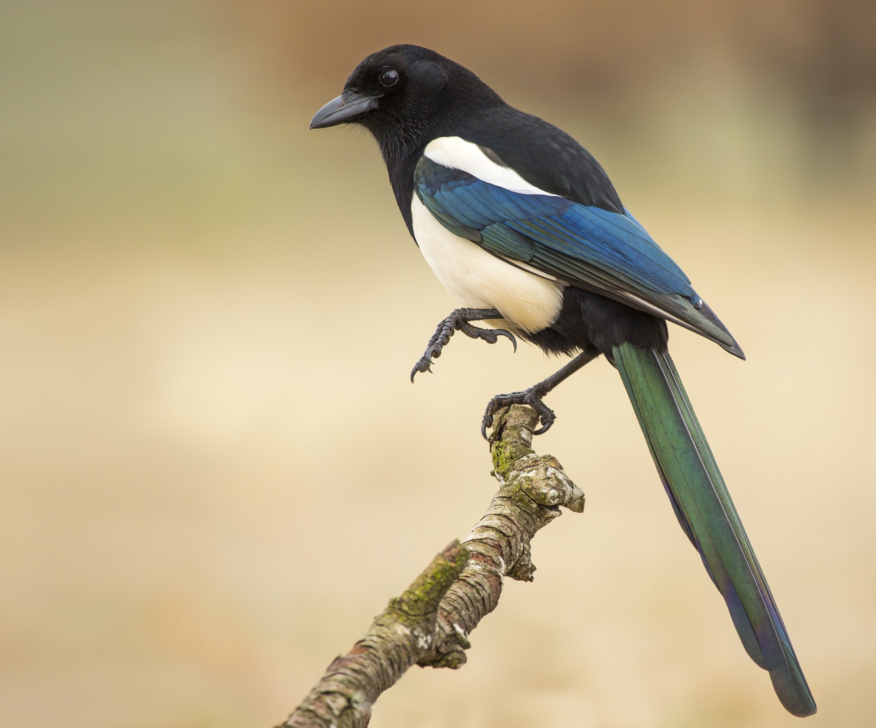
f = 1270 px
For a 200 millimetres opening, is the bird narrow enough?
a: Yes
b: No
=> a
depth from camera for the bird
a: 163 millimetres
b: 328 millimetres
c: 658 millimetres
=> c
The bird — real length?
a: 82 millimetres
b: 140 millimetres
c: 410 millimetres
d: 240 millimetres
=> c
